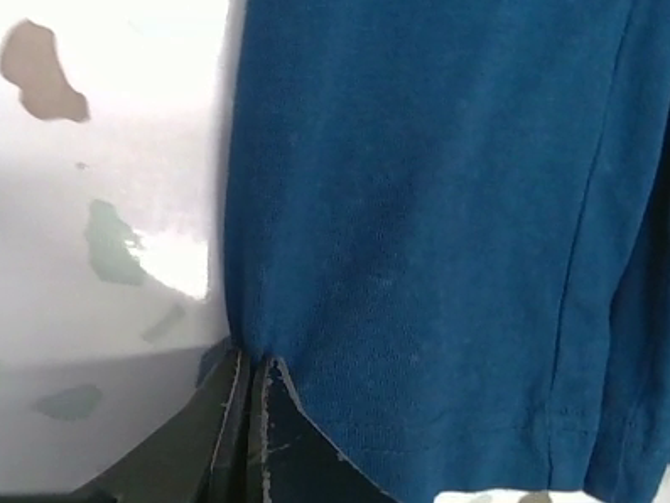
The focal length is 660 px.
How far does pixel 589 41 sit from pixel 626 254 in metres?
0.067

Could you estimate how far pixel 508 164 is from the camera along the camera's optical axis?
180 mm

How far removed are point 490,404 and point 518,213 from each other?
5.7cm

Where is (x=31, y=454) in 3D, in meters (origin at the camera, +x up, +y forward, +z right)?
(-0.042, 0.130, -0.062)

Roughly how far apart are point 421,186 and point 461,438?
0.252 feet

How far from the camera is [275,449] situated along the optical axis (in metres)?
0.089

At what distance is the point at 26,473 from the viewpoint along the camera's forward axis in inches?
5.12

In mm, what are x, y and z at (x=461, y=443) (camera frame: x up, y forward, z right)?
(-55, 192, 36)

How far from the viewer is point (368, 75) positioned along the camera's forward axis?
15.0 centimetres

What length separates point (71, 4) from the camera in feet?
0.377

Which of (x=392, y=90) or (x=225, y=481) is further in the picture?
(x=392, y=90)

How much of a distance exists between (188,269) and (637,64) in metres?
0.143

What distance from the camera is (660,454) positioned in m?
0.223

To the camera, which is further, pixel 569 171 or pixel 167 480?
pixel 569 171

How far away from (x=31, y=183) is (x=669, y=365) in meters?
0.196

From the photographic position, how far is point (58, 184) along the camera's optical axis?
121 millimetres

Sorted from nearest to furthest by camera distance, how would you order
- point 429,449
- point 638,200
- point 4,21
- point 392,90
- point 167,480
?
point 167,480
point 4,21
point 392,90
point 429,449
point 638,200

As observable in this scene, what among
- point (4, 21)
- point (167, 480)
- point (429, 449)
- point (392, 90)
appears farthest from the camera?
point (429, 449)

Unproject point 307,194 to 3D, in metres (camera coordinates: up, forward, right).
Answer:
(0.013, 0.148, -0.006)

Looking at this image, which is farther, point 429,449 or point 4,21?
point 429,449

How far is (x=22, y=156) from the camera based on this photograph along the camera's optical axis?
0.117m

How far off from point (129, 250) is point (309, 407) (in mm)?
60

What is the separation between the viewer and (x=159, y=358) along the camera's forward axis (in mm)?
140
